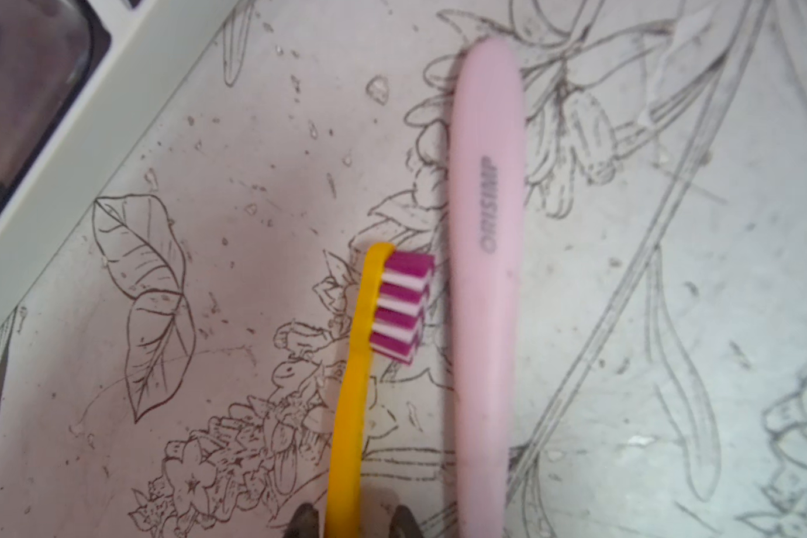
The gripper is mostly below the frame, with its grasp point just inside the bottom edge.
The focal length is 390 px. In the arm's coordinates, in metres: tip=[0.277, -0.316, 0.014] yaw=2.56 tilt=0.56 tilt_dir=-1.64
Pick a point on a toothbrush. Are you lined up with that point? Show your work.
Toothbrush: at (488, 111)
Spot straight below the gripper: (355, 527)
Error right in the image ≈ 0.031 m
Error up in the image ≈ 0.087 m
Image right, in the arm's axes = (cos(yaw), sin(yaw)) = (cos(2.56), sin(2.56)) = (-0.836, 0.549)
Image up, in the arm's axes = (-sin(yaw), cos(yaw)) = (-0.549, -0.836)
Move = error right · image right + error up · image up = 0.031 · (-0.836, 0.549) + 0.087 · (-0.549, -0.836) = (-0.074, -0.056) m
Goal = tip + move = (0.277, -0.316) + (-0.074, -0.056) = (0.203, -0.372) m
Length of the move = √((-0.074)² + (-0.056)²) = 0.093 m
Lined up (within 0.02 m)? 0.093 ≥ 0.02, so no
